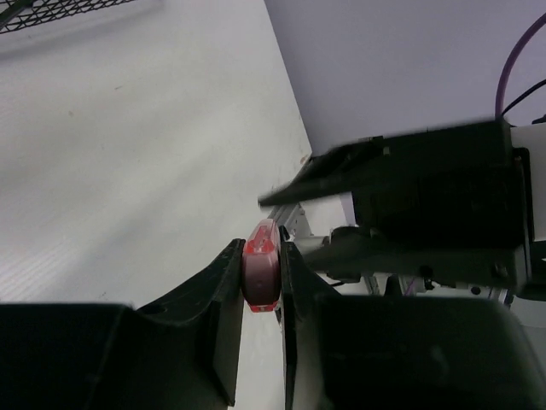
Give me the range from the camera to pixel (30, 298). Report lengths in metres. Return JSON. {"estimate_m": 0.259}
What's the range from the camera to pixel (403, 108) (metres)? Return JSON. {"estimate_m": 0.679}
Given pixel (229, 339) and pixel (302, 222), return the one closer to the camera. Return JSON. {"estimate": "pixel (229, 339)"}
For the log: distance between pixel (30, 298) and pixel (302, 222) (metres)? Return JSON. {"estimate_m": 0.479}
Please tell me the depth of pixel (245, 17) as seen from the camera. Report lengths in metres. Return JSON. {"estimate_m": 0.553}
